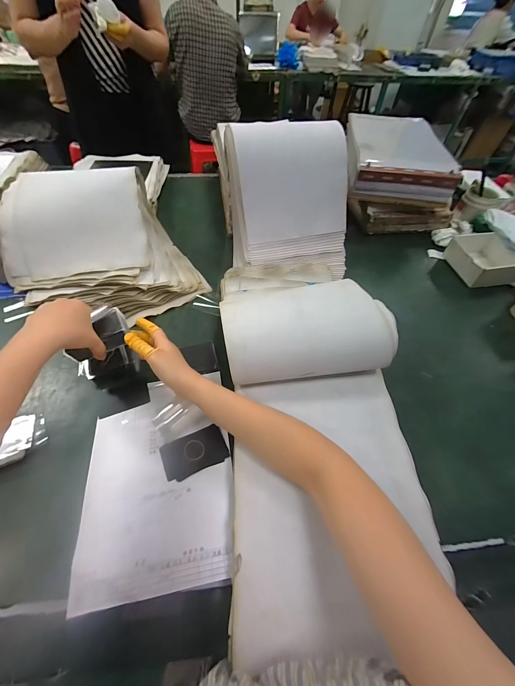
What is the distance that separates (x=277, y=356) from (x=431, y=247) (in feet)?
2.051

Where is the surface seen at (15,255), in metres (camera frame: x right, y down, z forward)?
(-0.508, -0.184, 0.568)

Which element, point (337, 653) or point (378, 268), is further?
point (378, 268)

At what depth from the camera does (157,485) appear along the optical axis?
1.309 ft

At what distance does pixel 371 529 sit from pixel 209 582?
0.219m

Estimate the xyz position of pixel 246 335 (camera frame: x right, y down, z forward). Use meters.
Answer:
(-0.017, -0.011, 0.418)

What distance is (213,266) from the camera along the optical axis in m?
0.700

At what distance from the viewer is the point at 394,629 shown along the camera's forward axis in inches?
8.42

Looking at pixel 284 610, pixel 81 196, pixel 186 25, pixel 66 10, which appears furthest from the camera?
pixel 186 25

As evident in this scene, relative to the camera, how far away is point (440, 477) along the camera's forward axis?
430 millimetres

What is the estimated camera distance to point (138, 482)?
0.400m

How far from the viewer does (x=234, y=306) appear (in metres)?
0.445

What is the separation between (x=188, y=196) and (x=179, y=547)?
0.961m

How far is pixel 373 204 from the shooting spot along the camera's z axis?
73.9 centimetres

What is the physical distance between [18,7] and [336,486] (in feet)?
5.000

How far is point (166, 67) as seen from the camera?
181.7cm

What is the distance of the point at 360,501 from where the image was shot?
277 mm

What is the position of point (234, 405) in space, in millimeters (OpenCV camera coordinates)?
(-32, 89, 386)

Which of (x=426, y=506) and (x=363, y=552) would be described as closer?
(x=363, y=552)

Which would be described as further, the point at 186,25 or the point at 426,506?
the point at 186,25

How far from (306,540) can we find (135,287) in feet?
1.810

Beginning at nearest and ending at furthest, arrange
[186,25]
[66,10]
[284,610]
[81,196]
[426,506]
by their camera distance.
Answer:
[284,610] < [426,506] < [81,196] < [66,10] < [186,25]

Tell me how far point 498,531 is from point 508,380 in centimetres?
35.7
